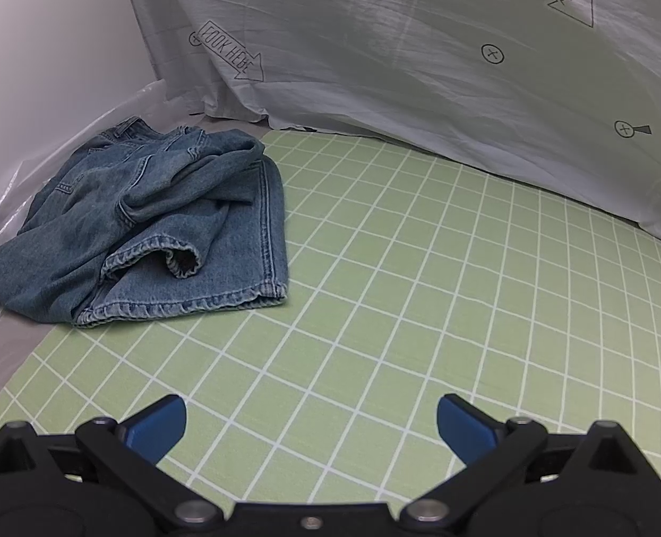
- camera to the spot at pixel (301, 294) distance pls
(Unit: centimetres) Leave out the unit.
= 35
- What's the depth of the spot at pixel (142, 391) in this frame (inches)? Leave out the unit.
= 11
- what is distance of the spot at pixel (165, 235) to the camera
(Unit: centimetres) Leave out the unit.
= 34
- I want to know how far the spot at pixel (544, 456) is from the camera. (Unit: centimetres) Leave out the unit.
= 7
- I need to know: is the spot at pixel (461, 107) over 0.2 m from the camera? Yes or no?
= yes
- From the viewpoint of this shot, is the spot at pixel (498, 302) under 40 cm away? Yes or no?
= yes
